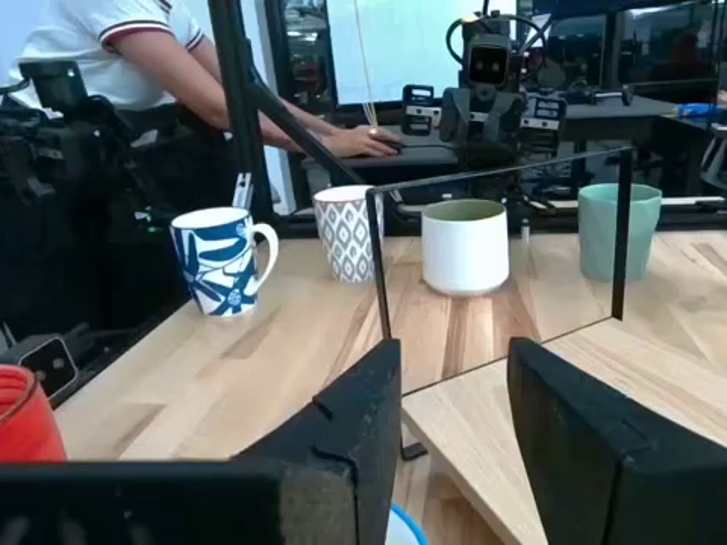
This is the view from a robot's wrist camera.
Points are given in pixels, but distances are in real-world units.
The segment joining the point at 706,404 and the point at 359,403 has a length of 0.291 m.
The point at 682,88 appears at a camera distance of 2.868 m.
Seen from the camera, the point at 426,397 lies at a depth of 0.315 m.
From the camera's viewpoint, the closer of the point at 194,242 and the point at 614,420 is the point at 614,420.
